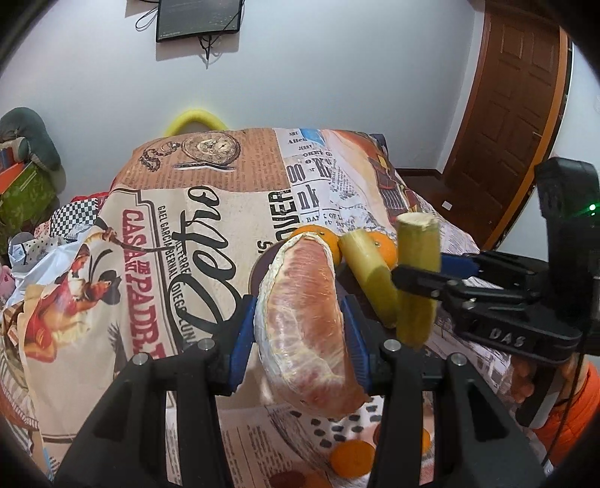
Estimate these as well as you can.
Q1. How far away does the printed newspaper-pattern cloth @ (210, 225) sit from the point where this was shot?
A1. 31.2 centimeters.

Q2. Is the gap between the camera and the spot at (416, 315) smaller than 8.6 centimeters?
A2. No.

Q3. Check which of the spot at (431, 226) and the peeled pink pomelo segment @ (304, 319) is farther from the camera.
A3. The spot at (431, 226).

